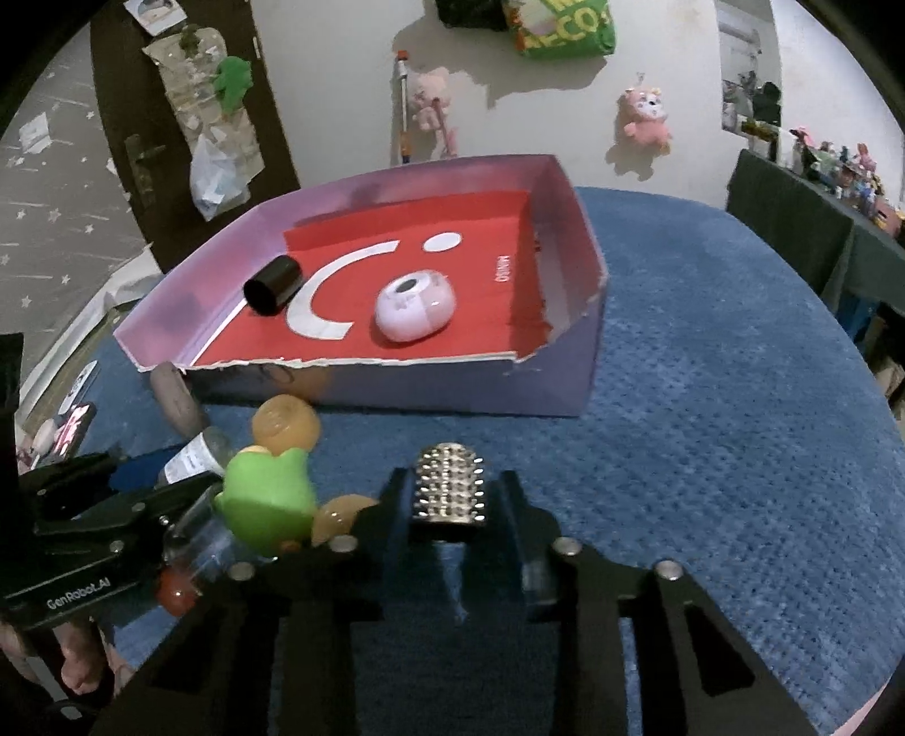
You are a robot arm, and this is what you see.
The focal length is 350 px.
Of the studded silver block seen at [447, 469] and the pale round gadget, which object has the smaller physical size?
Answer: studded silver block
Is the studded silver block seen at [447, 469] on the right-hand or left-hand side of the black cylinder in this picture?
Answer: right
Pretend the robot grabs the green toy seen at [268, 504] and brings it to the pale round gadget. Does the gripper carry it left or right in the frame?
Answer: right
Suppose the black cylinder doesn't move. Would the green toy have to travel farther from the camera or closer to the camera to reach it?
Answer: farther
To get to the studded silver block seen at [447, 469], does the black cylinder need to travel up or down in the frame?
Answer: down
To get the studded silver block seen at [447, 469] over to the black cylinder, would it have to move closer to the camera or farther from the camera?
Answer: farther
Which direction on screen, down or up, brings the green toy to the black cylinder?
Answer: up
